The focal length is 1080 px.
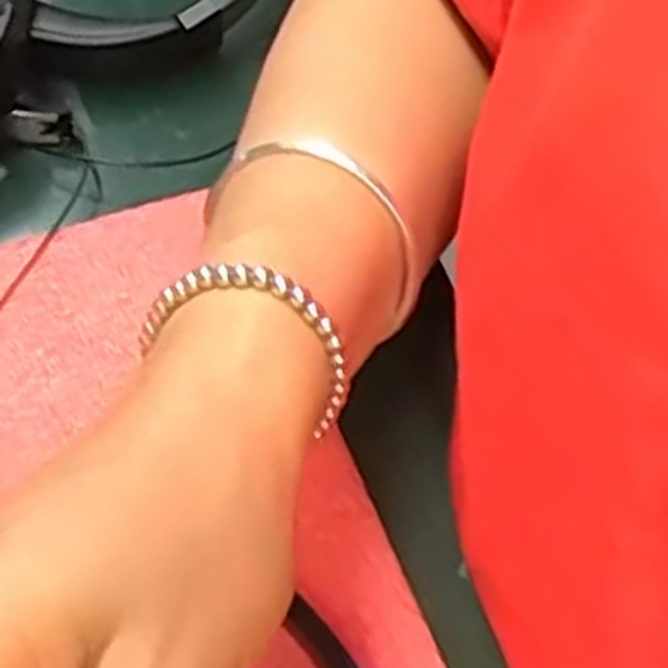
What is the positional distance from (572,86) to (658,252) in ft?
0.145

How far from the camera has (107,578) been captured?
18.1cm

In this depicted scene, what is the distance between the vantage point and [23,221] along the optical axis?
0.393 m

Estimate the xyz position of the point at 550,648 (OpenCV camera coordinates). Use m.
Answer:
(0.051, 0.074, 0.263)

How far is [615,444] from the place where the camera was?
240 millimetres

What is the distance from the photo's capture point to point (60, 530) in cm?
18.3

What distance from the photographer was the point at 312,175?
26.5 centimetres

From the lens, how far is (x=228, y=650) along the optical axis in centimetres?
18.8

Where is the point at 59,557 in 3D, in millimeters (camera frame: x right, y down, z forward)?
(-46, 37, 180)

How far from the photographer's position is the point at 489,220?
0.862 feet

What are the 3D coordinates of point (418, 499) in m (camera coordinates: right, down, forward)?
(0.025, 0.049, 0.327)

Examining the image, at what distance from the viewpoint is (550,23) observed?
26.0cm

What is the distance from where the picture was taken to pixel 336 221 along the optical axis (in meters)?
0.258
